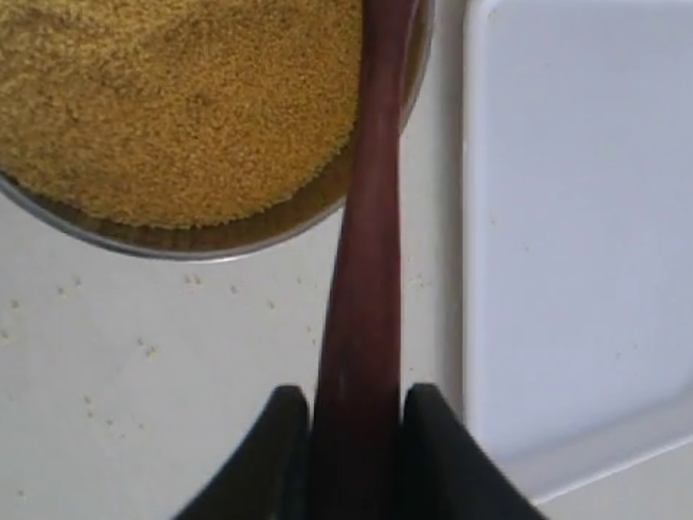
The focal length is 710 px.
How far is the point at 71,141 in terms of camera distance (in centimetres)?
18.7

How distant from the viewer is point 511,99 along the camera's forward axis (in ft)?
1.04

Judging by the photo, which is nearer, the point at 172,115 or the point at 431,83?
the point at 172,115

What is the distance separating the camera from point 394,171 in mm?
112

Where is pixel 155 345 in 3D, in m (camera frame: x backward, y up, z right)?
(-0.260, -0.031, -0.069)

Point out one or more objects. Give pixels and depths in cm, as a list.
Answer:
- shiny metal bowl [115,238]: 18.4 cm
- yellow millet [129,60]: 19.7 cm
- dark wooden spoon [366,264]: 10.8 cm

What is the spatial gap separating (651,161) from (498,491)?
0.33 m

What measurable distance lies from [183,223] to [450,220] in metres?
0.14

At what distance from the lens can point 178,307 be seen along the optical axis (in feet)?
0.86

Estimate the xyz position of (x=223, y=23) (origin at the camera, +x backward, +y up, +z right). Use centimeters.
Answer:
(-21.0, 6.9, -3.6)

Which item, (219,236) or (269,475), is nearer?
(269,475)

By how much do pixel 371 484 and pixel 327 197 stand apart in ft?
0.40

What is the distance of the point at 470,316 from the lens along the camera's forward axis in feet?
1.05

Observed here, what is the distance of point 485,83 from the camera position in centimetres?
30.6

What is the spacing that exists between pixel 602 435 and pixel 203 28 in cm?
30.4

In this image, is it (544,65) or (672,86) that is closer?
(544,65)

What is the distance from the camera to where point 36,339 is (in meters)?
0.24

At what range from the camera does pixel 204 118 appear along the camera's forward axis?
0.686 feet
